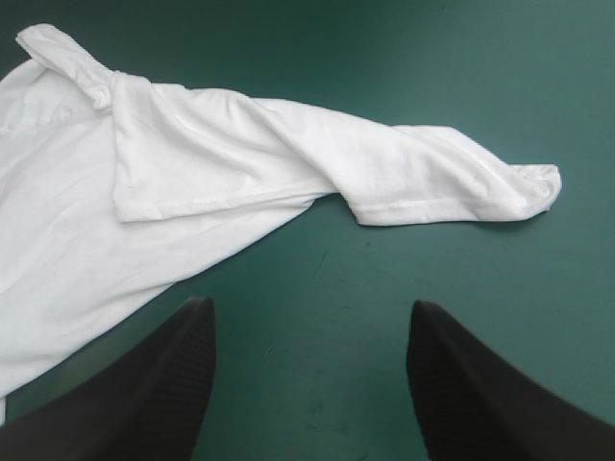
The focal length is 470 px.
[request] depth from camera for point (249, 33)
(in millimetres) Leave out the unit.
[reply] 488
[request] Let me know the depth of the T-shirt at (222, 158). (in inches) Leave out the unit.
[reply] 16.6
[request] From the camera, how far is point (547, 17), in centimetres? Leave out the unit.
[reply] 43.5
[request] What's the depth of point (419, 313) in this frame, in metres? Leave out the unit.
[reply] 0.113
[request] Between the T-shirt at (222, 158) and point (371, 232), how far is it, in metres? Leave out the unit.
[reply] 0.147
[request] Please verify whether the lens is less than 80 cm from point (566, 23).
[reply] Yes
